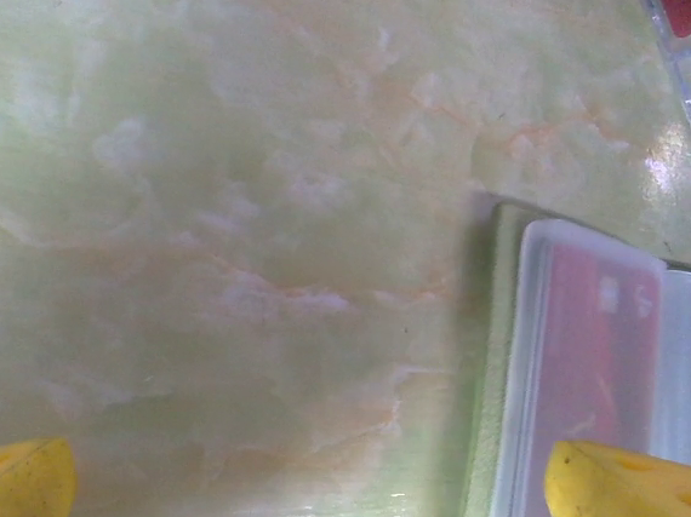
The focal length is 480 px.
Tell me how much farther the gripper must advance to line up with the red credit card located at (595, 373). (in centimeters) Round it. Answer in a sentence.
Moving straight along its axis, the tool tip reaches the level of the red credit card located at (595, 373) after 5 cm.

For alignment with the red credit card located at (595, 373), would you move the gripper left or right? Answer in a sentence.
Measured against the claw, the red credit card located at (595, 373) lies right.

